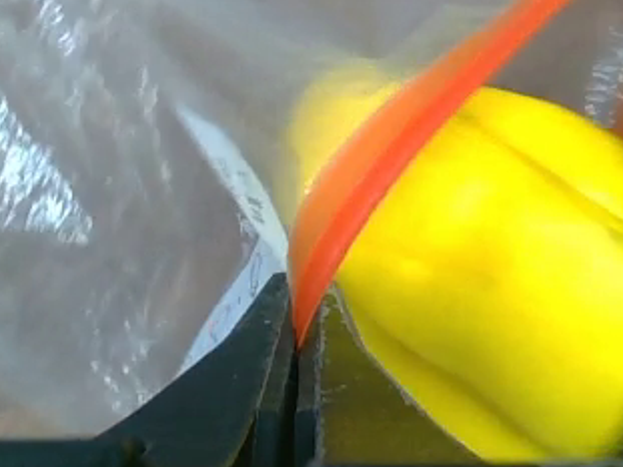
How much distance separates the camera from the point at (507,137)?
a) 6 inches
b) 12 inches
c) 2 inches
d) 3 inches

a

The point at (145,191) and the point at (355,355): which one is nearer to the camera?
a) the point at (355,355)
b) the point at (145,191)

a

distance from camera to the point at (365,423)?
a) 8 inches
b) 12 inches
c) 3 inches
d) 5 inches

c

